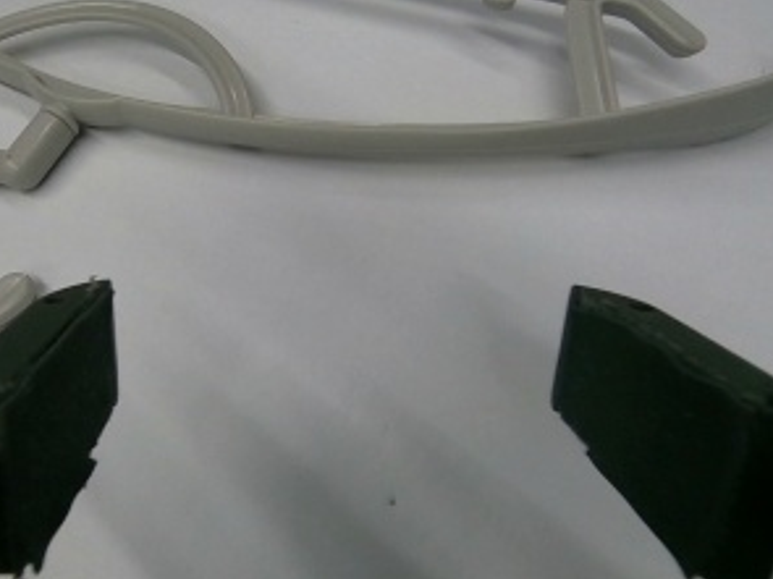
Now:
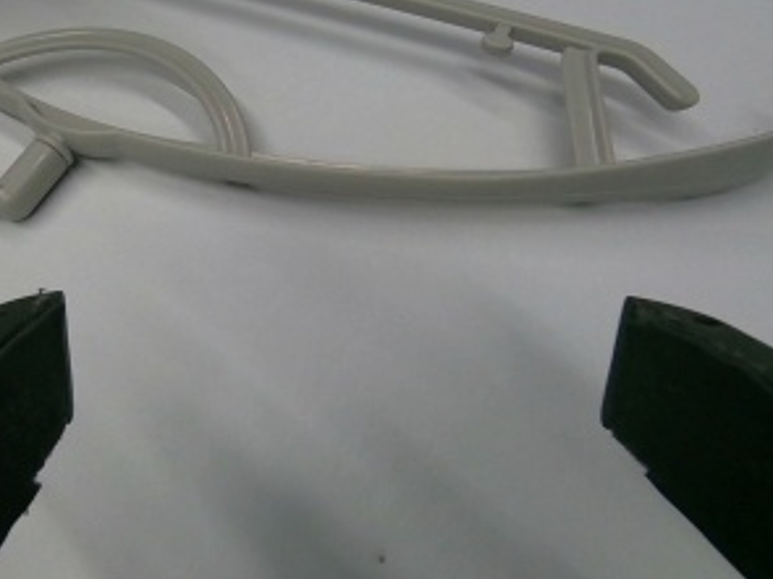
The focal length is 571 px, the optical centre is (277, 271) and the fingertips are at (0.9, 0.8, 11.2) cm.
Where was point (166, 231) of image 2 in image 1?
[173, 197]
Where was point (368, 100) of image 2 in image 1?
[370, 61]
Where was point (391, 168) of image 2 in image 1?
[394, 125]
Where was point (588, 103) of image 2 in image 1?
[592, 54]
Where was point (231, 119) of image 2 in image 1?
[234, 84]
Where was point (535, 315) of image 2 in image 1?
[539, 267]
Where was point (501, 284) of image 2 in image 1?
[505, 237]
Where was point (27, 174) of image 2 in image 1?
[34, 144]
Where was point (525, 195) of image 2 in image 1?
[528, 147]
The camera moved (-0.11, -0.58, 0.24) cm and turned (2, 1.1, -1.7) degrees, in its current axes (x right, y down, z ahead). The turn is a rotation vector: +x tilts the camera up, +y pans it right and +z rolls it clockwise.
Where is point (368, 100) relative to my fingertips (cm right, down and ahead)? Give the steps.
Match in image 1: (370, 61)
Lens distortion: small, but the shift is too small to rely on once the turn is undone
Estimated depth ~ 19.4 cm
Right of the camera = (x - centre x) * depth / focal length = (368 - 277) * 19.4 / 571 = 3.1 cm
Down from the camera = (y - centre y) * depth / focal length = (100 - 271) * 19.4 / 571 = -5.8 cm
From the fingertips = (right, down, depth) - fingertips = (3.1, -5.8, 19.4) - (0.9, 0.8, 11.2) = (2.2, -6.6, 8.2) cm
Would closing now pinch that exact spot? no
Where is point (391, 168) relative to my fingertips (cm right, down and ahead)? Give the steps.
Match in image 1: (394, 125)
Lens distortion: small
Without the rotation = (394, 125) rotated by (-2, -1.1, 1.7) degrees = (386, 150)
Parallax in y = 150 - 168 = -18 px
Pixels from centre = 150 - 271 = -121 px
Depth = (focal length * move down - pixels from centre * move ahead) / parallax = (571 * (-0.58) - (-121) * 0.24) / (-18) = (-331.18 - (-29.04)) / (-18) = -302.14 / (-18) = 16.8 cm
Right of the camera = (x - centre x) * depth / focal length = (391 - 277) * 16.8 / 571 = 3.4 cm
Down from the camera = (y - centre y) * depth / focal length = (168 - 271) * 16.8 / 571 = -3.0 cm
From the fingertips = (right, down, depth) - fingertips = (3.4, -3.0, 16.8) - (0.9, 0.8, 11.2) = (2.5, -3.8, 5.6) cm
Would closing now pinch that exact spot? no
